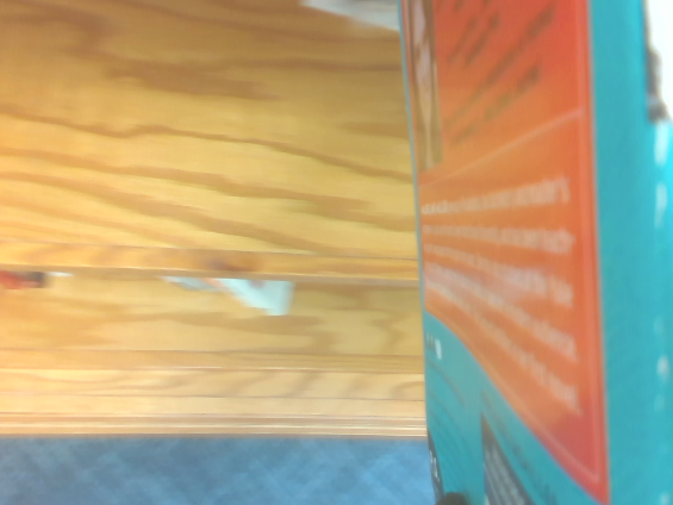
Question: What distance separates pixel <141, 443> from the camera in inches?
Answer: The distance from the camera to pixel <141, 443> is 34.7 inches.

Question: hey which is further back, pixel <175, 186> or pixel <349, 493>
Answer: Given pixel <175, 186> and pixel <349, 493>, the farther one from the lens is pixel <349, 493>.

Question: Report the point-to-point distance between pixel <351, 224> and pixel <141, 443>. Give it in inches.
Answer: The estimated distance from pixel <141, 443> to pixel <351, 224> is 19.6 inches.

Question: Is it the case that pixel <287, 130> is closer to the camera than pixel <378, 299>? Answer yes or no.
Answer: yes

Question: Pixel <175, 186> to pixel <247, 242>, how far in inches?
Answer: The actual distance between pixel <175, 186> and pixel <247, 242> is close to 2.6 inches.

